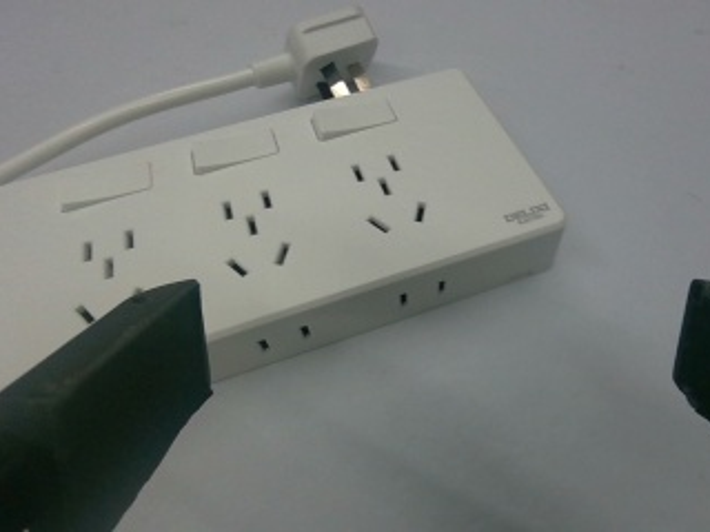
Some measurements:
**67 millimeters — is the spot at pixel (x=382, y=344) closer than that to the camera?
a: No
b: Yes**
a

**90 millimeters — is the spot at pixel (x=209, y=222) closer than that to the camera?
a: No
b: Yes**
a

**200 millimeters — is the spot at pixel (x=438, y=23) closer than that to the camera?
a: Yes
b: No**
b

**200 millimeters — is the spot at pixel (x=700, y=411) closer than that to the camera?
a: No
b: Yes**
b

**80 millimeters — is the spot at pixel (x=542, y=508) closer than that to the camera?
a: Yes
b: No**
b

